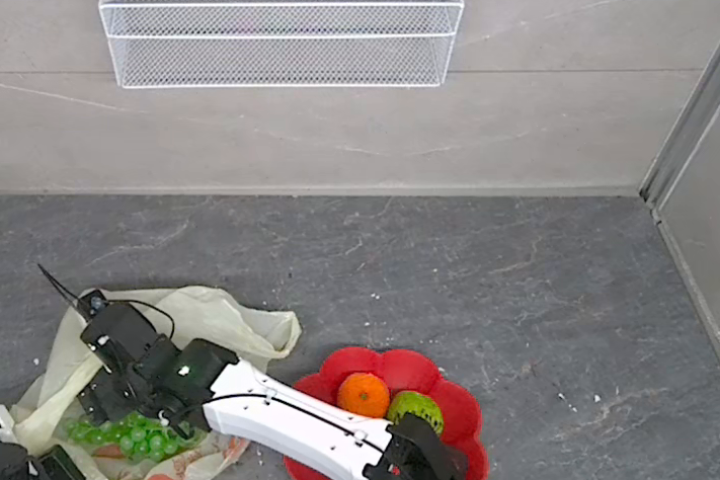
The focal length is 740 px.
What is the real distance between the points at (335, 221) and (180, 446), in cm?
46.1
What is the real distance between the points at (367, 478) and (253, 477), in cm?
32.0
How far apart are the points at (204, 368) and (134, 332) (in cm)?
8.5
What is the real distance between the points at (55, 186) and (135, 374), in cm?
60.3
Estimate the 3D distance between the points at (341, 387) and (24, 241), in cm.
56.1
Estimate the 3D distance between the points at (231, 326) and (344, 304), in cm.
24.7
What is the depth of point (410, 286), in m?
1.115
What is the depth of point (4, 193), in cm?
123.7
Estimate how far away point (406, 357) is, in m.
1.002
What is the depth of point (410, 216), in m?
1.208
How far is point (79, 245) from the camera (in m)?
1.165
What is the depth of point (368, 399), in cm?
93.7
